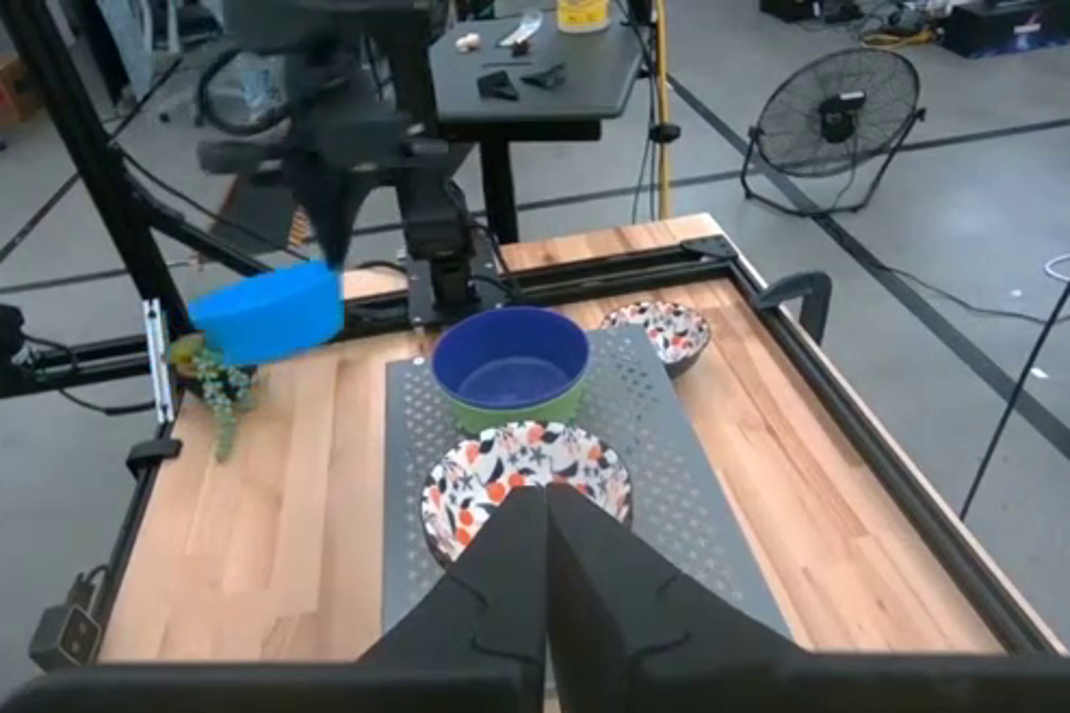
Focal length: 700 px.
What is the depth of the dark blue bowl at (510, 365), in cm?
54.1
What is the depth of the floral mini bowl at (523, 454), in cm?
40.8
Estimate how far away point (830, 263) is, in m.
2.46
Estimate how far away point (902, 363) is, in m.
2.02
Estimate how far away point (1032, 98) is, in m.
3.29
